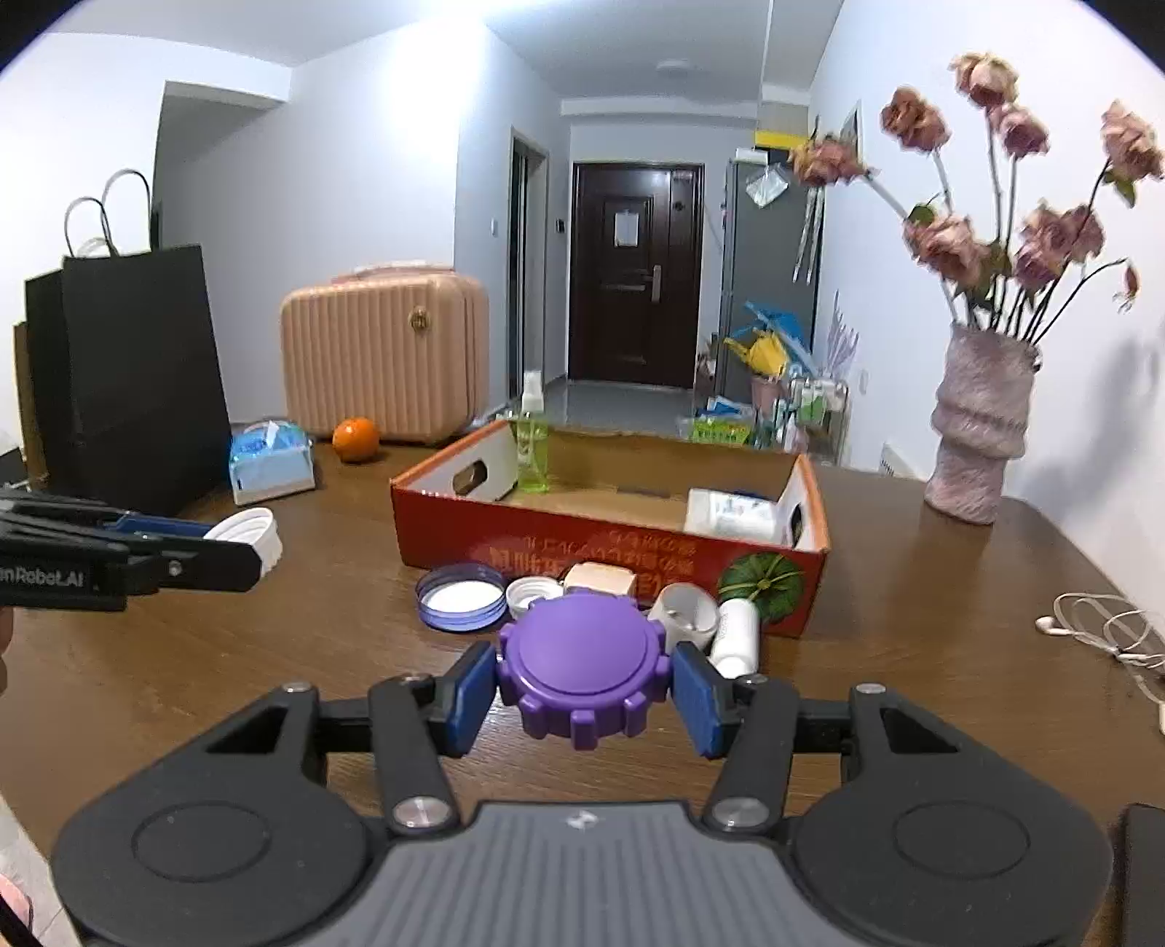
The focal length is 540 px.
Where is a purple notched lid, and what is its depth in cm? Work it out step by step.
Location: (580, 663)
Edge pixels: (502, 694), (665, 642)
Size in pixels = sqrt((665 - 502)^2 + (694 - 642)^2) = 171 px
Physical size ≈ 4.2 cm
Distance from the camera = focal length * physical size / size in pixels = 540 * 4.2 / 171 = 13.3 cm
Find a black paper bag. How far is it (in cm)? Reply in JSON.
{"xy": [138, 371], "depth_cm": 42.7}
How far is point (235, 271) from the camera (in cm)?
282.7
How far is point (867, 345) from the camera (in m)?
1.689
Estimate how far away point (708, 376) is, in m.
3.909
